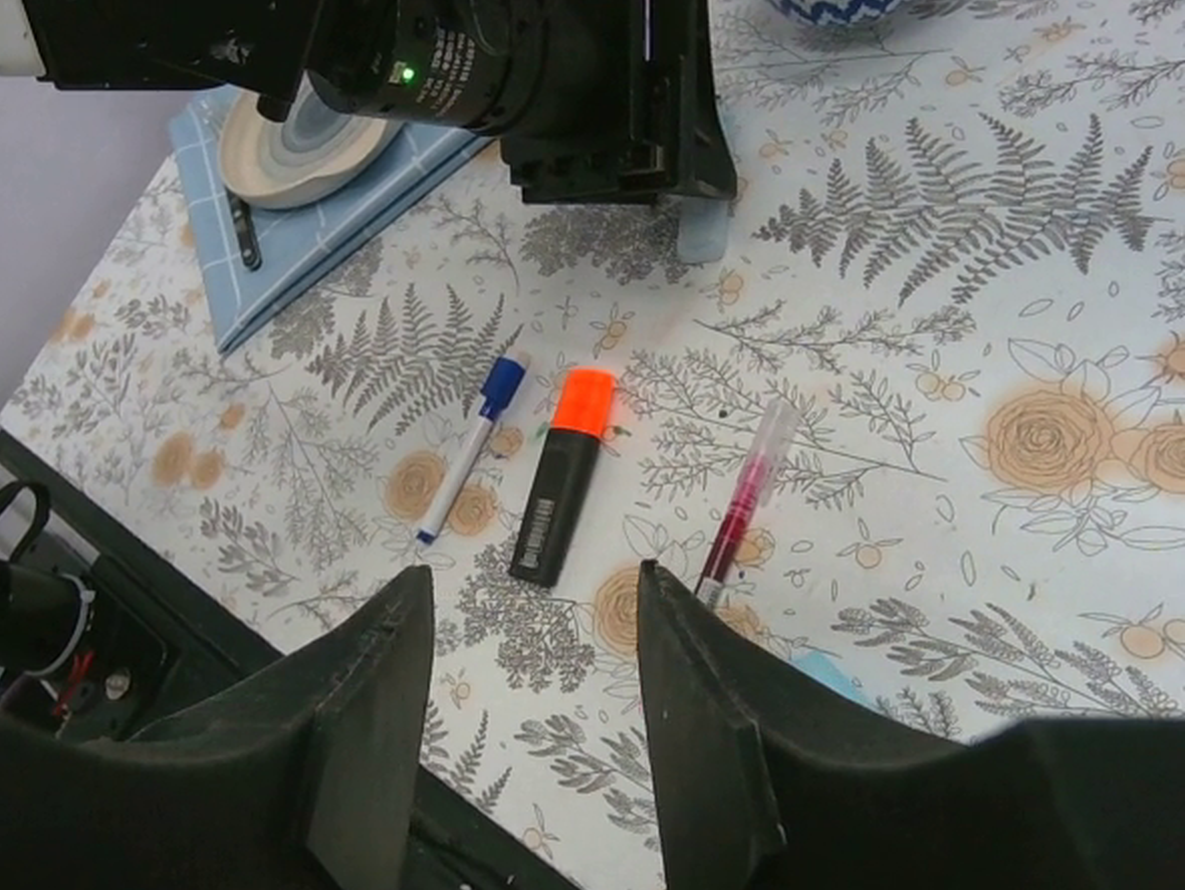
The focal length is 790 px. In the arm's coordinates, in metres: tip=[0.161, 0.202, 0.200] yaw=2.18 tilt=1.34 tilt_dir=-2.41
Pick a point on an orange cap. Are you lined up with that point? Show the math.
Orange cap: at (585, 404)
Spot straight below the gripper: (769, 719)
Error right in the picture ~ -0.065 m
Error up in the picture ~ 0.146 m
Picture right, in the arm's axes = (cos(yaw), sin(yaw)) = (cos(2.18), sin(2.18)) = (-0.572, 0.820)
Picture up, in the arm's axes = (-sin(yaw), cos(yaw)) = (-0.820, -0.572)
Move = error right * picture right + error up * picture up = -0.065 * (-0.572, 0.820) + 0.146 * (-0.820, -0.572) = (-0.083, -0.137) m
Target = tip + move = (0.161, 0.202) + (-0.083, -0.137) = (0.078, 0.065) m
Distance to move = sqrt((-0.083)**2 + (-0.137)**2) = 0.160 m
Lined up (within 0.02 m)? 0.160 >= 0.02, so no
